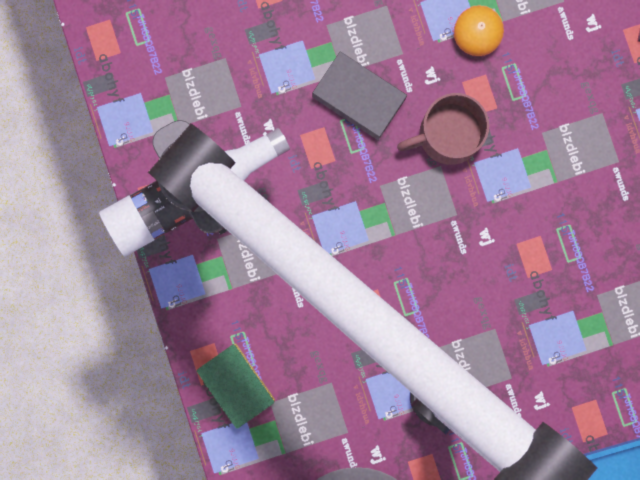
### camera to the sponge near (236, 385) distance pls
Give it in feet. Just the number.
5.7

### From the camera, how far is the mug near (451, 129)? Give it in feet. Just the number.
5.8

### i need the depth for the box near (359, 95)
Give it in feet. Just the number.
5.7

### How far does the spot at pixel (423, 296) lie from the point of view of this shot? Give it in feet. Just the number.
5.8

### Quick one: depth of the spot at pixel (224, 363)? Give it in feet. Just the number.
5.7

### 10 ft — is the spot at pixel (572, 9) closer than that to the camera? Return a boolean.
True

